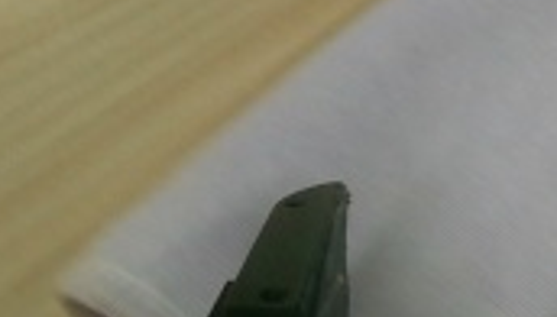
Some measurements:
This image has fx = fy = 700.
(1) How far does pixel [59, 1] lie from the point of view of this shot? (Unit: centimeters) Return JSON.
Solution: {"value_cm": 17.1}
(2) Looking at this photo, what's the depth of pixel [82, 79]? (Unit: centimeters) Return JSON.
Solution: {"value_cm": 16.2}
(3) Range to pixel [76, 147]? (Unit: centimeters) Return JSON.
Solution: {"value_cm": 15.5}
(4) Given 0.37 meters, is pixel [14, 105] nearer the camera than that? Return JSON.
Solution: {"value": true}
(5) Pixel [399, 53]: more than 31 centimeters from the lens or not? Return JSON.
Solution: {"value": false}
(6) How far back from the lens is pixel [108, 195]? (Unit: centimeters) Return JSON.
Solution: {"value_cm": 15.0}
